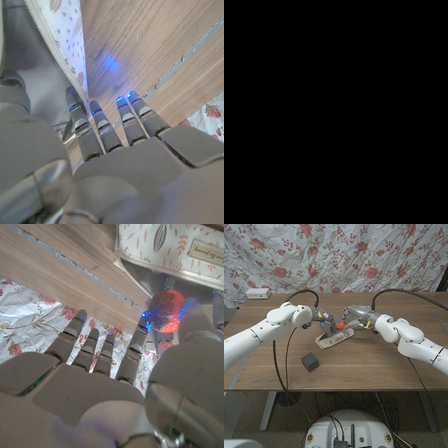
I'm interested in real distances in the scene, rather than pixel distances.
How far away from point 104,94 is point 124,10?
10.8 cm

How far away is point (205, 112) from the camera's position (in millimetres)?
414

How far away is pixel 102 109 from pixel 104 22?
13.1cm

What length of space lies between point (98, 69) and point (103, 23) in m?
0.05

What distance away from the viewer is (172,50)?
0.20 metres

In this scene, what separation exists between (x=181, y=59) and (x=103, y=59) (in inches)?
5.38

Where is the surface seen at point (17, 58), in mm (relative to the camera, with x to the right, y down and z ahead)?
(-79, -41, 118)

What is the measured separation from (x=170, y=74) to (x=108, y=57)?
0.417ft

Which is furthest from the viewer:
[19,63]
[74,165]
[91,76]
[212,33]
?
[74,165]

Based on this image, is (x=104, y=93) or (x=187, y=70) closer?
(x=104, y=93)

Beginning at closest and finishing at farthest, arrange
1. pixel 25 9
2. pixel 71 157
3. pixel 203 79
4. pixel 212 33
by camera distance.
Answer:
pixel 25 9 → pixel 212 33 → pixel 203 79 → pixel 71 157

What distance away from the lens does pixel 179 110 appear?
14.86 inches

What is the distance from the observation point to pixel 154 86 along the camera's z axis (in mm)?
254

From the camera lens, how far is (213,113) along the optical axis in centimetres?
39.6

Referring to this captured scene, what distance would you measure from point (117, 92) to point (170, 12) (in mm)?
117

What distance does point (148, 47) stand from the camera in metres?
0.18

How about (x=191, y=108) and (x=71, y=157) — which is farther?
(x=191, y=108)

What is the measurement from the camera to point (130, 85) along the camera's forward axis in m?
0.23

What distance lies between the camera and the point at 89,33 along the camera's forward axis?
0.14 m

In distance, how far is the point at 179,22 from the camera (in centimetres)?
17.4

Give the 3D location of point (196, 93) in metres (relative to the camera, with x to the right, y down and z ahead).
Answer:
(0.207, -0.041, 0.341)

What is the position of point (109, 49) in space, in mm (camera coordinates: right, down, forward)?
(-3, -68, 166)

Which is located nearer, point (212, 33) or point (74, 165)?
point (212, 33)
